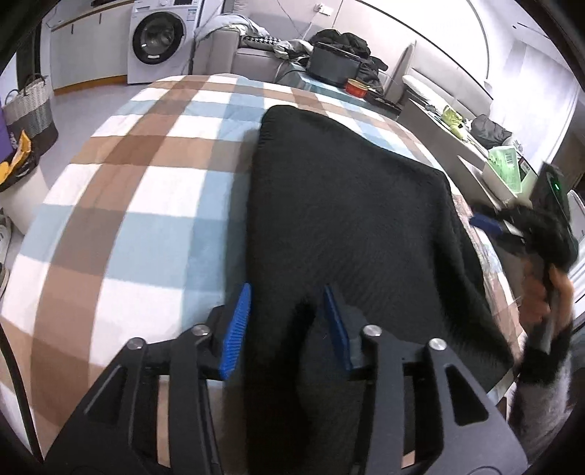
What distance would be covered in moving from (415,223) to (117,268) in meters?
0.272

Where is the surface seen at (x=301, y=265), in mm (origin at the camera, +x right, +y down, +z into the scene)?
(11, 20, 148)

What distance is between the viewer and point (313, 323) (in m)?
0.126

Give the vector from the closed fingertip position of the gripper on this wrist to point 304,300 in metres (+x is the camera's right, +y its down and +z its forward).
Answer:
(0.012, 0.005, 0.003)

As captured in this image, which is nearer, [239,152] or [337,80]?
[239,152]

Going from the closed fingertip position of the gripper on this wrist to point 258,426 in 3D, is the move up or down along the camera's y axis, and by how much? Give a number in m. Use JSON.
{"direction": "down", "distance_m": 0.068}

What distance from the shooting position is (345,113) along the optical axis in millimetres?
450

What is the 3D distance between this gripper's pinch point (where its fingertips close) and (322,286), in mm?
27

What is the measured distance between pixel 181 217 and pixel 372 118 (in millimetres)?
528

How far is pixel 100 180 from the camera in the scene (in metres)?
0.174

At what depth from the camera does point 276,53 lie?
4.228 ft

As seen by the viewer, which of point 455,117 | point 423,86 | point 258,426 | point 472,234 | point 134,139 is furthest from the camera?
point 423,86

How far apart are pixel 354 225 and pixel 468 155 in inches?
37.86

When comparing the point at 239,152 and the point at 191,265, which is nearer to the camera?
the point at 191,265

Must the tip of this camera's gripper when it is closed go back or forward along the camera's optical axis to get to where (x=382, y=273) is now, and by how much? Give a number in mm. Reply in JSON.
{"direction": "forward", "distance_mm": 31}

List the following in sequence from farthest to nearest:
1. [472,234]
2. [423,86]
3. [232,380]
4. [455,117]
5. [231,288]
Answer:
[423,86] > [455,117] > [472,234] > [231,288] > [232,380]

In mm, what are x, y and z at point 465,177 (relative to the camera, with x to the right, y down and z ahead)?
(440, -143, 416)

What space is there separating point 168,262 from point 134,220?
53mm

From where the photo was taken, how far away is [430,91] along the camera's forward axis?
80.14 inches

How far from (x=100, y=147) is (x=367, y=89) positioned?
119.5 cm

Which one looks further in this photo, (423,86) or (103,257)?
(423,86)

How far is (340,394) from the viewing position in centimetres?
10.0

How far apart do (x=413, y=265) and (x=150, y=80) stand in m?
2.448

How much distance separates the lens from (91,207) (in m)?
0.154

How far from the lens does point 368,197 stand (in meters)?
0.209

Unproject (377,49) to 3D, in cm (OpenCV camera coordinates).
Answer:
(112.4, -226.3, 190.8)

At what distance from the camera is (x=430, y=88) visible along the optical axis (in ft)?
7.148
